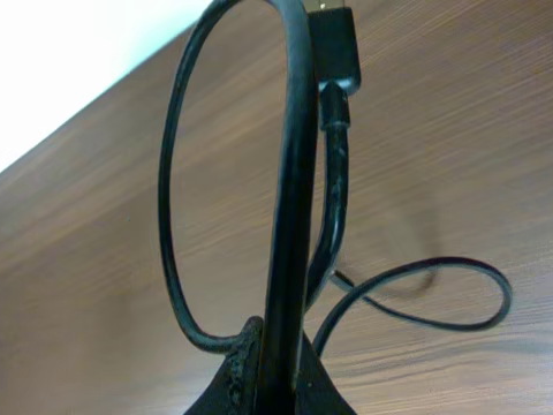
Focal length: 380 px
Hey, which is nearer the camera, the point at <364, 340> or the point at <96, 84>?

the point at <364, 340>

I want to know how far the point at <363, 151> is from the point at <96, 84>.

about 35.2 cm

Give me the depth of the point at <439, 48>.

about 31.3 cm

the depth at the point at <16, 244>?

about 58.9 cm

Out of the point at <363, 151> and the point at <121, 347>, which one is the farther away?

the point at <121, 347>

Camera distance of the point at <46, 378>?

about 56.3 cm

I'd like to know the distance between the point at <46, 378> and the point at <16, 244>.

about 21.2 cm

Distance, the point at <121, 347> to the point at <364, 340>?

about 32.4 cm

